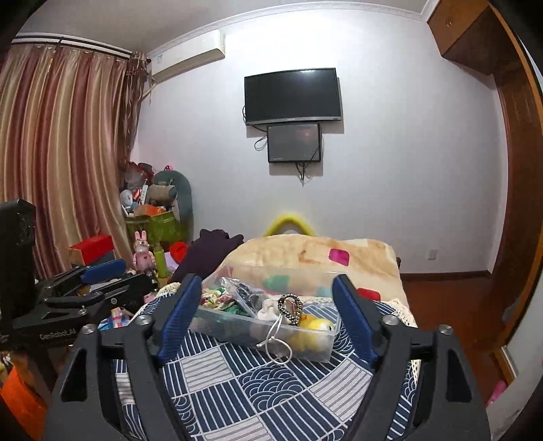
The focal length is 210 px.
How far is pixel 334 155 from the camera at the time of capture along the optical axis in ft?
4.705

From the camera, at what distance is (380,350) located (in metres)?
0.060

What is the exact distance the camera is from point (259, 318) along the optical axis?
0.273 meters

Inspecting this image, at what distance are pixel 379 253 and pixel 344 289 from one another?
0.820m

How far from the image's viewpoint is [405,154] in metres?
1.258

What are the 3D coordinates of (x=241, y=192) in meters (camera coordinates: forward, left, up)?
(1.722, 0.196, 0.274)

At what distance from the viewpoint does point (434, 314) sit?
1041 mm

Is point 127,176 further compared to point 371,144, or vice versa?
point 127,176

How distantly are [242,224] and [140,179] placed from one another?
1.112m

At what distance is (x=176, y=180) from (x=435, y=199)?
87.65 inches

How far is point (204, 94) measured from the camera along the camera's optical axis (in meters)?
1.574

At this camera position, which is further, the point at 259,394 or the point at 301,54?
the point at 301,54

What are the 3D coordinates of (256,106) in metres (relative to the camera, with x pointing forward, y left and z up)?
(1.431, 0.072, 0.922)

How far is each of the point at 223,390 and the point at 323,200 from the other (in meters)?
1.484

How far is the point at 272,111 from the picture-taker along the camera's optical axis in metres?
1.409

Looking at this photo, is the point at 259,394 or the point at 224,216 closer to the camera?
the point at 259,394

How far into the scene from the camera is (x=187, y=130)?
170.9cm

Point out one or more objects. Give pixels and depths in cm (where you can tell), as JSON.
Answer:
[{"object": "navy patterned cloth", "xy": [268, 387], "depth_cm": 21.9}, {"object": "silver cord", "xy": [275, 342]}, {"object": "clear plastic bin", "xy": [316, 349]}, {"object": "yellow plush", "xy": [317, 326], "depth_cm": 25.0}, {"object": "beaded band", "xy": [290, 307]}]
